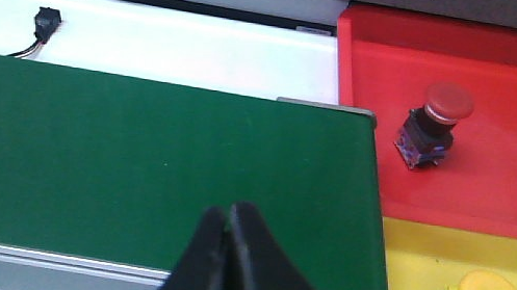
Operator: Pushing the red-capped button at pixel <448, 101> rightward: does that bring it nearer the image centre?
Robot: no
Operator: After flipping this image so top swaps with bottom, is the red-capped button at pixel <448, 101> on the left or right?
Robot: right
